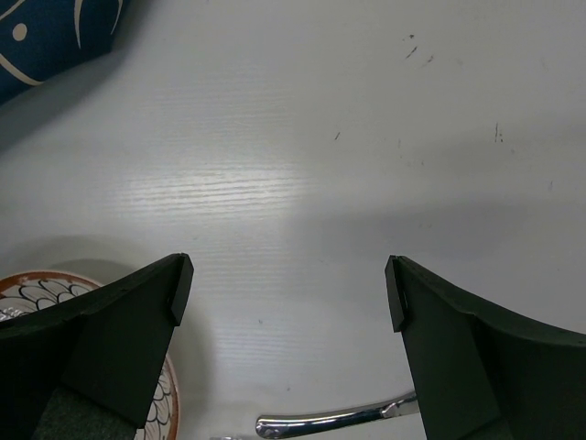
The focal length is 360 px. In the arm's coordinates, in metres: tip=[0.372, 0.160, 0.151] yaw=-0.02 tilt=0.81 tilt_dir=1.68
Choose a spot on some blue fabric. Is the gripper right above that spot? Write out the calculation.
Blue fabric: pixel (48, 36)
Where the gripper would land: (318, 230)
Gap right in the image ≈ -0.180 m
Gap up in the image ≈ 0.136 m
Image right, in the arm's axes = (cos(yaw), sin(yaw)) = (cos(-0.02), sin(-0.02)) = (1.000, -0.020)
Image up, in the arm's axes = (-sin(yaw), cos(yaw)) = (0.020, 1.000)
Move = gap right × image right + gap up × image up = -0.180 × (1.000, -0.020) + 0.136 × (0.020, 1.000) = (-0.177, 0.140) m
Target = tip + move = (0.372, 0.160) + (-0.177, 0.140) = (0.195, 0.300) m
Length of the move = √((-0.177)² + 0.140²) = 0.226 m
Lined up (within 0.02 m)? 0.226 ≥ 0.02, so no
